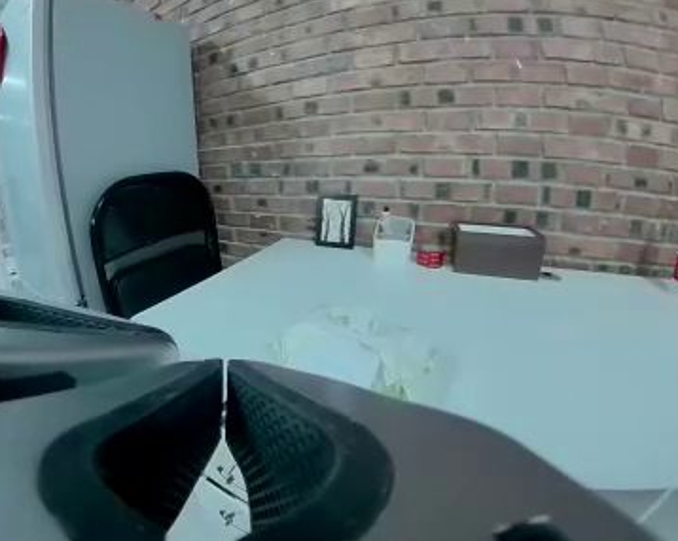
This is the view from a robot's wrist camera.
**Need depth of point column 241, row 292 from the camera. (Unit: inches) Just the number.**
21.8

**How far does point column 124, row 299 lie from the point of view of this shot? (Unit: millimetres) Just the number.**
566

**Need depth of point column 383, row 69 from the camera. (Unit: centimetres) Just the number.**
66.5

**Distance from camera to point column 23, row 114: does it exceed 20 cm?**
Yep

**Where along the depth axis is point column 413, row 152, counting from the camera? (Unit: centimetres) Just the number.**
73.1

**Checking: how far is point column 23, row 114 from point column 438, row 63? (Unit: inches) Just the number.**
39.6

